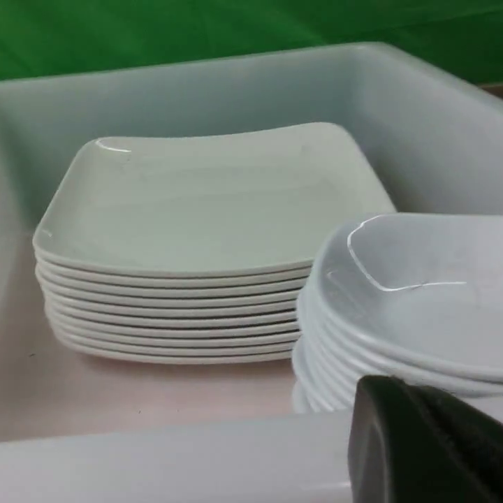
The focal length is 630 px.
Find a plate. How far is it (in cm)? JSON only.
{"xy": [203, 207], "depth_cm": 48.1}
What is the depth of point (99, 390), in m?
0.399
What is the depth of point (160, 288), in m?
0.365
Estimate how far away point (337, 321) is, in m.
0.235
